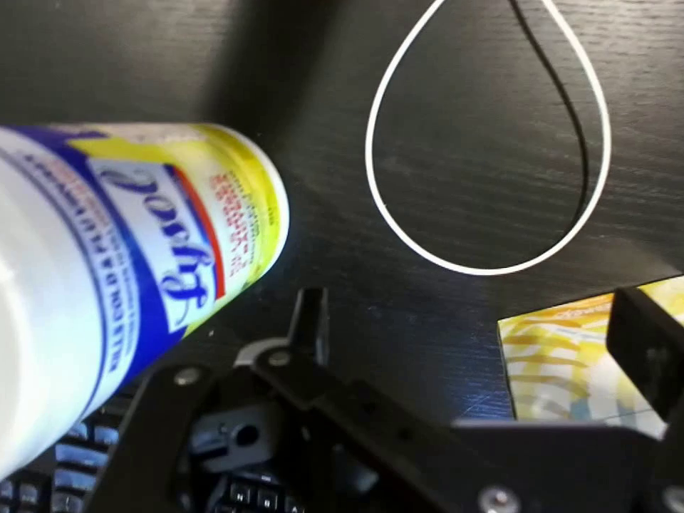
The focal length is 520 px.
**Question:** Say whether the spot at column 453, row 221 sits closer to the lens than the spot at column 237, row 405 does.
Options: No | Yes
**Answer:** No

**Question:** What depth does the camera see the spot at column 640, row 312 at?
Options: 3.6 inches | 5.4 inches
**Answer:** 5.4 inches

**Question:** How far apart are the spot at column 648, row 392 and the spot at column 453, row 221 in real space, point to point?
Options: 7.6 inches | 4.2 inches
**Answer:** 7.6 inches

